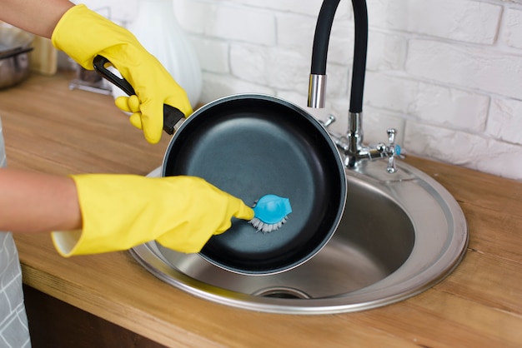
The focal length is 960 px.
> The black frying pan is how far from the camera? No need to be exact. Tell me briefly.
Close to 1.4 meters.
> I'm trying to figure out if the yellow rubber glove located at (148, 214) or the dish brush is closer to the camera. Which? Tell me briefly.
The yellow rubber glove, it seems.
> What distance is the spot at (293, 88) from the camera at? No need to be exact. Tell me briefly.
Approximately 1.7 meters.
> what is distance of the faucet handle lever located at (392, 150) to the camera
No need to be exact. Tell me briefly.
About 1.5 meters from the camera.
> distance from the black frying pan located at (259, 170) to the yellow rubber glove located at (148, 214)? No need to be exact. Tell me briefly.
Estimated: 0.3 meters.
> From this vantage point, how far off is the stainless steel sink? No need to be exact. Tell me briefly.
Its depth is about 1.5 meters.
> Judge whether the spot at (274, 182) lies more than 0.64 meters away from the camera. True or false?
True.
